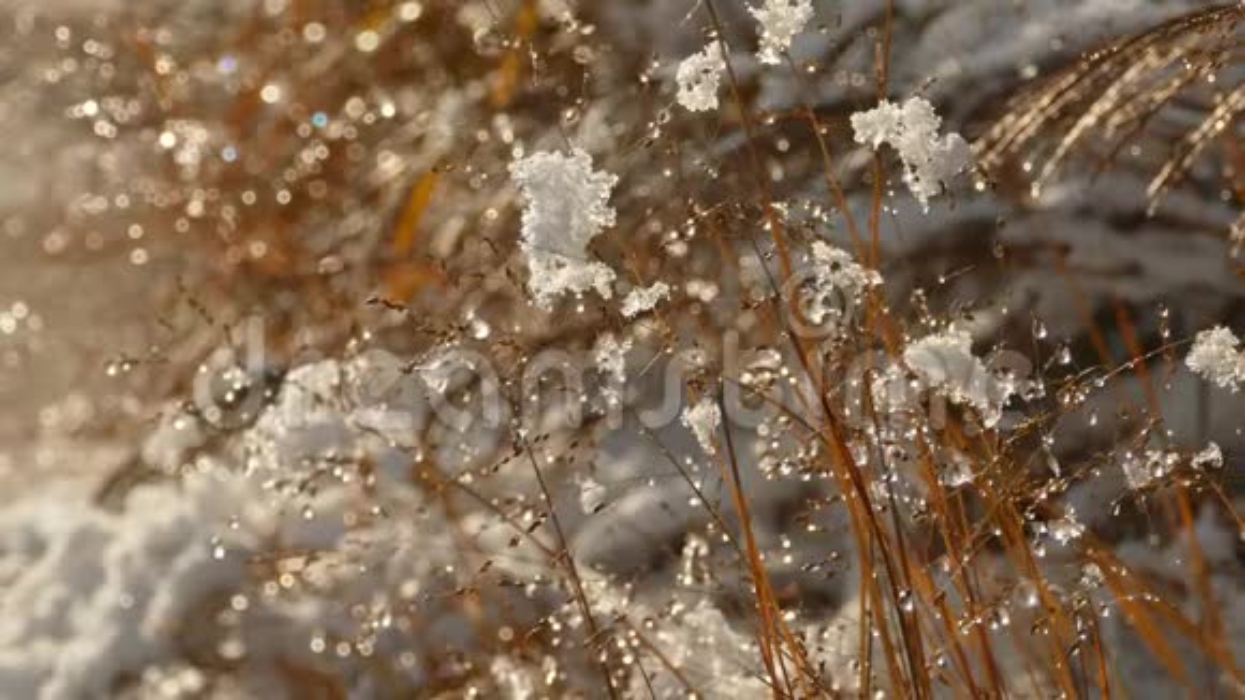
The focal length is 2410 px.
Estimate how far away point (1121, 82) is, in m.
0.686
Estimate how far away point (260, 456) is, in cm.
74.9
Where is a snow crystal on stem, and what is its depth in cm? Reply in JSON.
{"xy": [563, 222], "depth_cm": 58.0}
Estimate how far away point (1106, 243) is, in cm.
77.9
